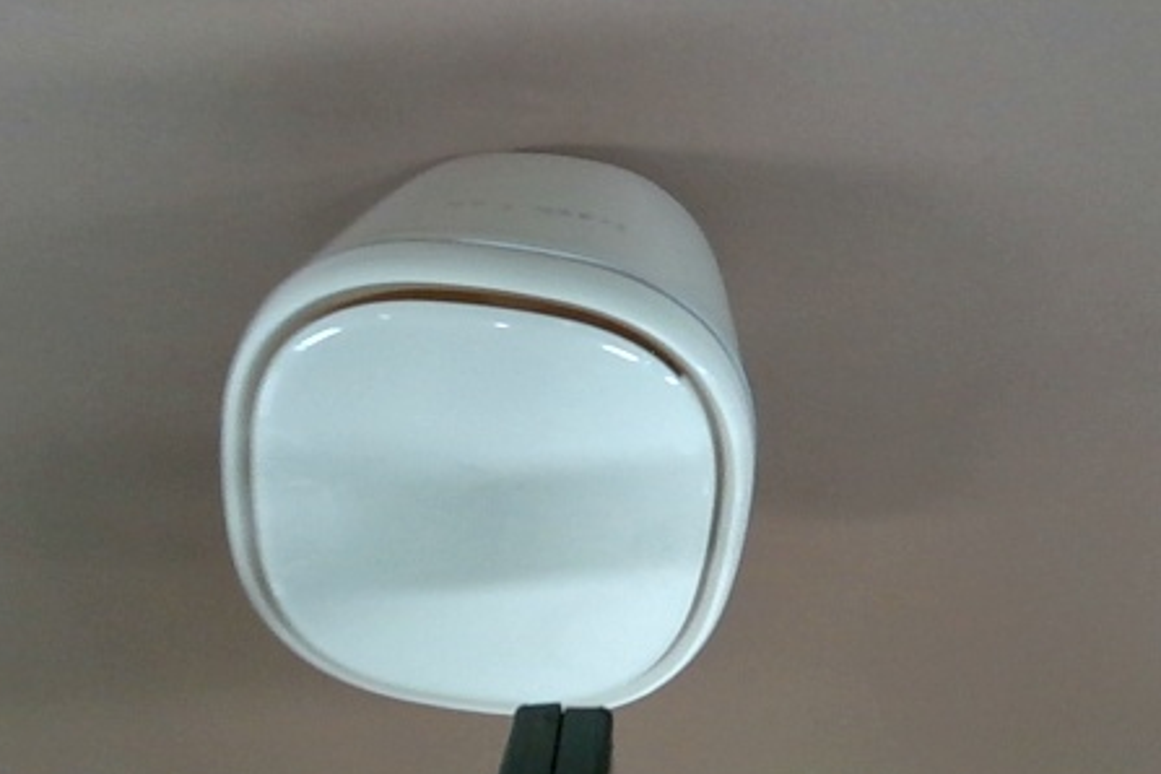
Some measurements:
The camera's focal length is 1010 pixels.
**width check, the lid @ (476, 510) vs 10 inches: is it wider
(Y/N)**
N

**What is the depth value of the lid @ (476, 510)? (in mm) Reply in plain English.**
Seen from the camera, the lid @ (476, 510) lies at a depth of 249 millimeters.

